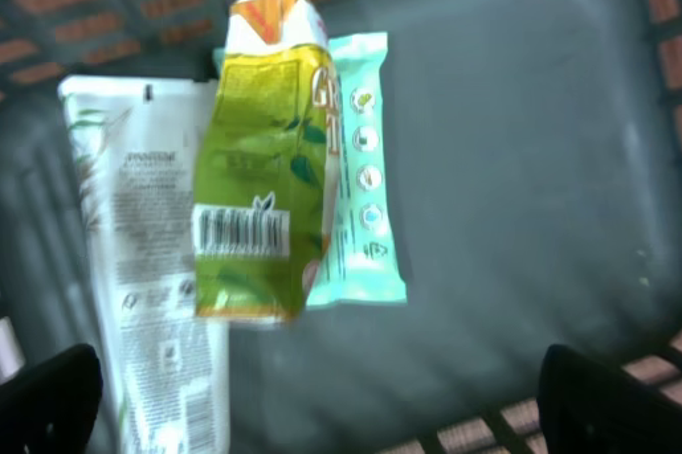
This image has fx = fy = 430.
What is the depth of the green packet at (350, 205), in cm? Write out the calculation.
True size ≈ 13.2 cm
Edges: (342, 37), (356, 300)
Size in pixels = √((356 - 342)² + (300 - 37)²) = 263 px
Depth = focal length · true size / size in pixels = 430 · 13.2 / 263 = 21.6 cm
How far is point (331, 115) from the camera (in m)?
0.173
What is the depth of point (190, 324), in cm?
19.6
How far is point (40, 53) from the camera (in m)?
0.179
